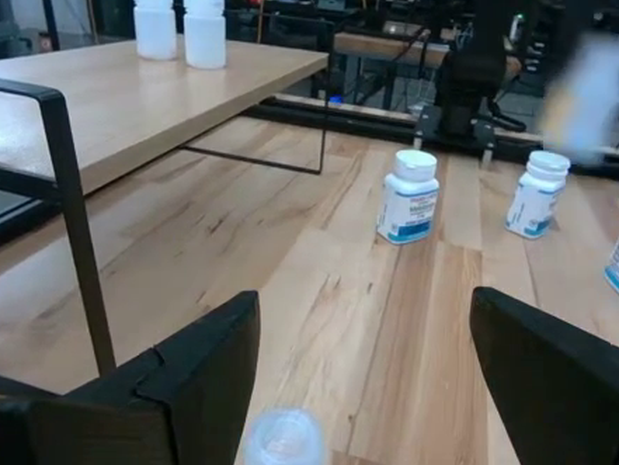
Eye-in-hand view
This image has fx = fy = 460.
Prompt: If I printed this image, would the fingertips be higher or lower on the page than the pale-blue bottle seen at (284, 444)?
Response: In the image, the fingertips appear higher than the pale-blue bottle seen at (284, 444).

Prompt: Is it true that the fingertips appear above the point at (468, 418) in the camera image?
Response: Yes.

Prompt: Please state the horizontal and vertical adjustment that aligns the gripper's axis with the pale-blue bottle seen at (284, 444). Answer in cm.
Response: Aligning the claw with the pale-blue bottle seen at (284, 444) in the end effector's frame takes 2.6 centimeters to the left and 8.9 centimeters down.

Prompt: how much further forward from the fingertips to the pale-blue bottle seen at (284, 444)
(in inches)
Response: Counting only the direction the gripper points, the pale-blue bottle seen at (284, 444) is ahead of the jaw tips by 1.8 inches.

